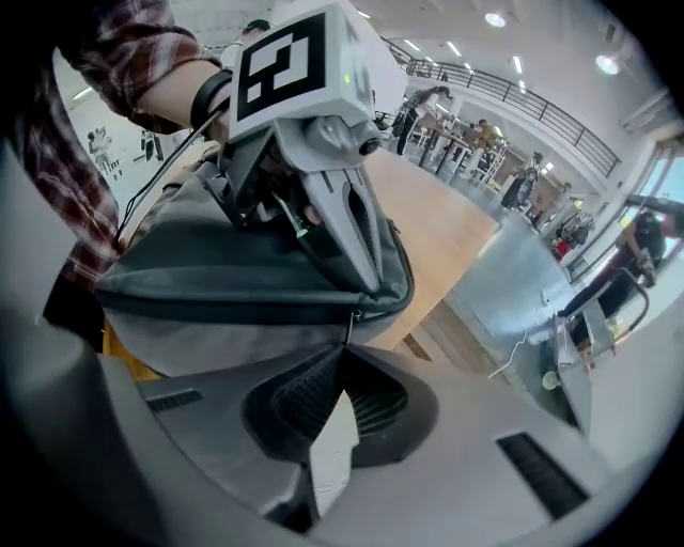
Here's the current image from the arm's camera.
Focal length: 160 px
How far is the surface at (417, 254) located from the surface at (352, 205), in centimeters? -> 16.8
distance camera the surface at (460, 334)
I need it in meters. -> 0.809
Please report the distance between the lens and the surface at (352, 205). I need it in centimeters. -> 14.0
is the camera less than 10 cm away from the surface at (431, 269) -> No
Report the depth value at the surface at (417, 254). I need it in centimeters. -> 25.8
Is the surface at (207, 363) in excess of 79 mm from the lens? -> Yes
